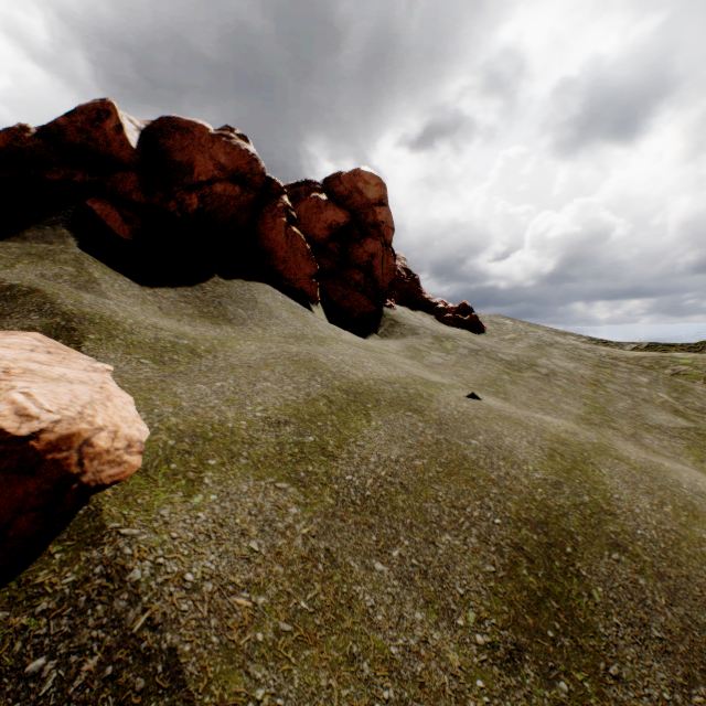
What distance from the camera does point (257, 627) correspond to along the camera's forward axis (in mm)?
2631

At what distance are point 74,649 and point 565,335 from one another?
6678cm

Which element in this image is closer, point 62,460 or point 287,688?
point 287,688

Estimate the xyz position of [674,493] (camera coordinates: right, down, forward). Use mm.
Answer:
(5864, 2565, 6438)

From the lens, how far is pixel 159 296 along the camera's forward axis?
8203 mm

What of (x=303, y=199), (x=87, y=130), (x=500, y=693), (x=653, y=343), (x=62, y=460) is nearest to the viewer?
(x=62, y=460)

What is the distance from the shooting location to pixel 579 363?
18.9 metres

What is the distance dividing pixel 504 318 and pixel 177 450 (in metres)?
67.5

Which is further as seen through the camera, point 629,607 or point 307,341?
point 307,341

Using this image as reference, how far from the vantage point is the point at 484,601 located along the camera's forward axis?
3662 mm

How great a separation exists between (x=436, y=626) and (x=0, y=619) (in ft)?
10.8

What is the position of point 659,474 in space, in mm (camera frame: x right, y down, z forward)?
(6138, 2444, 7078)

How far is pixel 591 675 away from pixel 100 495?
4.84 metres

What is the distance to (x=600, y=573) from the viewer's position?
441 centimetres

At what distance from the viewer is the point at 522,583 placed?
3973mm

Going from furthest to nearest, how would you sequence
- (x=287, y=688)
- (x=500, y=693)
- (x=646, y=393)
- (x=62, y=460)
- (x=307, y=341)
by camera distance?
(x=646, y=393) → (x=307, y=341) → (x=500, y=693) → (x=62, y=460) → (x=287, y=688)

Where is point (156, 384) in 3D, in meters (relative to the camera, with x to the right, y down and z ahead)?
(-2.70, 0.43, 4.83)

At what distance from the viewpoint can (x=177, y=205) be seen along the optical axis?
1088 centimetres

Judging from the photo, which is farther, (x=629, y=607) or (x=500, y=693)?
(x=629, y=607)

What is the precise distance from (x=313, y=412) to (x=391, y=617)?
2.83 meters

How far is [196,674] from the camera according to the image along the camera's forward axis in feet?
7.32

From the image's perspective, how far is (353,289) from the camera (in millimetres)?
18703

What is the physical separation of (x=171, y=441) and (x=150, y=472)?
0.46 meters
